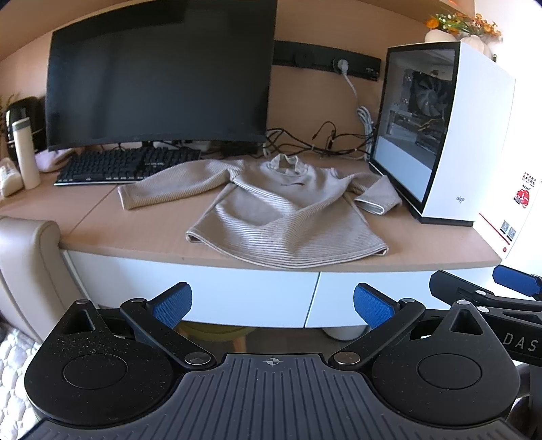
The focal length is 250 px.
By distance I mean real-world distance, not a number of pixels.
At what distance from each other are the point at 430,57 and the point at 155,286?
2.450 feet

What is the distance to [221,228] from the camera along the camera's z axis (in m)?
0.421

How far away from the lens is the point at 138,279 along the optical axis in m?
0.395

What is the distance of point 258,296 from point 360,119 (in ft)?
2.228

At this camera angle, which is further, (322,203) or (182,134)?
(182,134)

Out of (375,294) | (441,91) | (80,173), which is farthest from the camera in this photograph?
(80,173)

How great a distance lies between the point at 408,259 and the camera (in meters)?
0.401

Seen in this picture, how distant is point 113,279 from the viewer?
39.8cm

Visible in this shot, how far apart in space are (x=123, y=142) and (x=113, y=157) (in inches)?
2.04

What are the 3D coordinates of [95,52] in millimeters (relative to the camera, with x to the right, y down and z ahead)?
(-497, -481, 458)

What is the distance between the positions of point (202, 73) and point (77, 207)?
0.435 m

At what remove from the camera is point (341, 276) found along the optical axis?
39.5 cm

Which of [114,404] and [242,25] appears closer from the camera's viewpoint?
[114,404]

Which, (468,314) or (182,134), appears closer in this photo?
(468,314)

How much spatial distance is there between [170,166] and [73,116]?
395 millimetres

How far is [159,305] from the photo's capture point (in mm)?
99

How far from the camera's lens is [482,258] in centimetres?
41.3

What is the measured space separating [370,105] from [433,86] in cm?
35.3

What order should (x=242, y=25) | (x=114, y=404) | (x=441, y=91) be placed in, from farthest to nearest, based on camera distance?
(x=242, y=25) > (x=441, y=91) > (x=114, y=404)

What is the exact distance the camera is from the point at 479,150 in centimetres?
40.7

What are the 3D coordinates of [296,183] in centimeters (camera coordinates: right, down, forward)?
(6.1, -9.5, 60.1)

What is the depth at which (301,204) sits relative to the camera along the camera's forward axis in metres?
0.520

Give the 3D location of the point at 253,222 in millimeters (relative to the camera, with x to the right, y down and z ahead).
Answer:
(-31, -2, 441)
